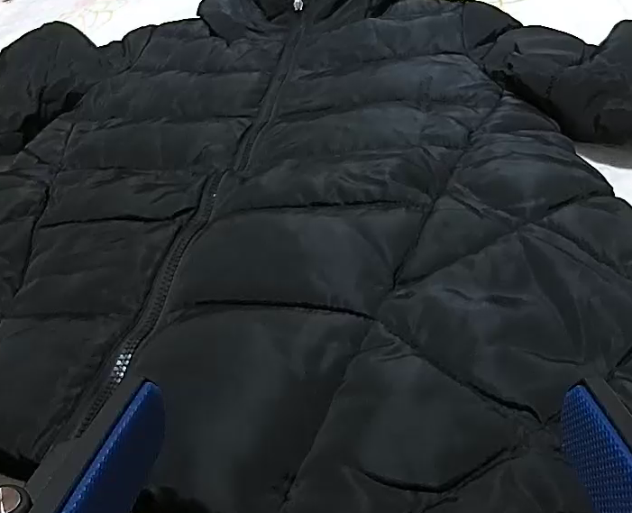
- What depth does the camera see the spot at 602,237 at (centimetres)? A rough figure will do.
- approx. 24 cm
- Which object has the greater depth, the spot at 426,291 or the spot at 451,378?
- the spot at 426,291
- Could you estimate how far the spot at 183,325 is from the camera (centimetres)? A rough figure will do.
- approx. 25 cm
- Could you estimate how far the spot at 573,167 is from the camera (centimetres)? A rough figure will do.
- approx. 29 cm
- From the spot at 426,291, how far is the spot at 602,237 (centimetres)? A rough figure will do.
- approx. 9 cm
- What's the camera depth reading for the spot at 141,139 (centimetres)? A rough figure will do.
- approx. 43 cm
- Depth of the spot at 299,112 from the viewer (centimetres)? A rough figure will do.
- approx. 44 cm
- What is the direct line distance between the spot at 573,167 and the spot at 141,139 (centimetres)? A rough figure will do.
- approx. 33 cm
